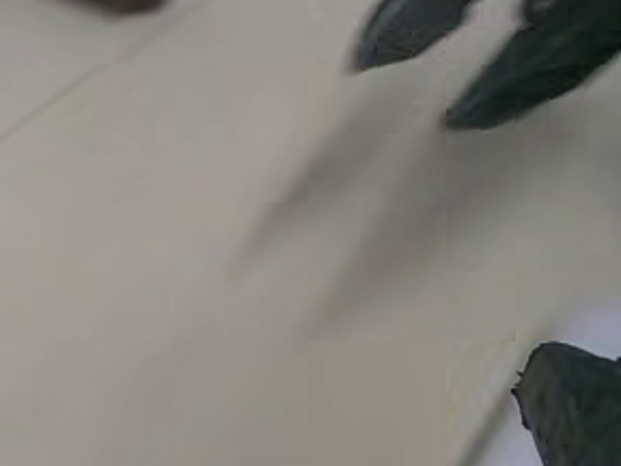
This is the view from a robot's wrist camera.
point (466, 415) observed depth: 28.7 centimetres
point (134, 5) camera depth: 45.1 centimetres
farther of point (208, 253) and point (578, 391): point (208, 253)
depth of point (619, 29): 26.5 centimetres
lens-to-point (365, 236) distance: 34.1 centimetres
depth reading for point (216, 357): 28.5 centimetres
